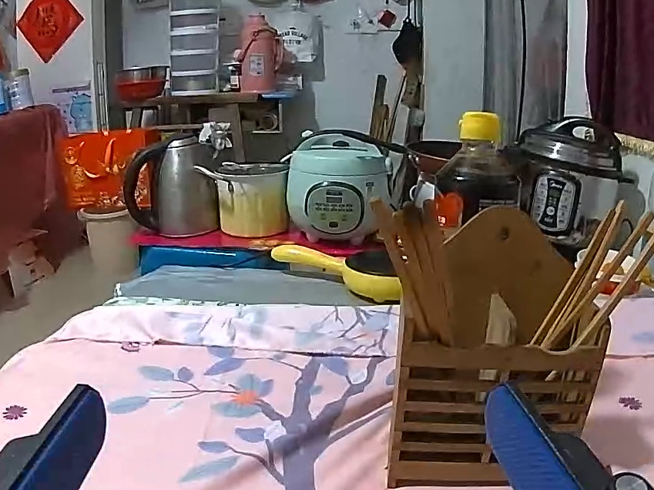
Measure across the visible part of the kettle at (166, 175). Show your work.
Actual size ≈ 21.3 cm
Edge pixels: (163, 142), (174, 237)
Apparent size = √((174 - 163)² + (237 - 142)²) = 96 px
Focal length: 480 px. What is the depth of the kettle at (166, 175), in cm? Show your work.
Depth = focal length · actual size / apparent size = 480 · 21.3 / 96 = 106.5 cm
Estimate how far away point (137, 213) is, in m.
1.029
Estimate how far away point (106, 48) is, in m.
2.204
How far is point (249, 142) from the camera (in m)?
2.191
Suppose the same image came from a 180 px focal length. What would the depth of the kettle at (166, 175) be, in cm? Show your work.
Depth = focal length · actual size / apparent size = 180 · 21.3 / 96 = 39.9 cm
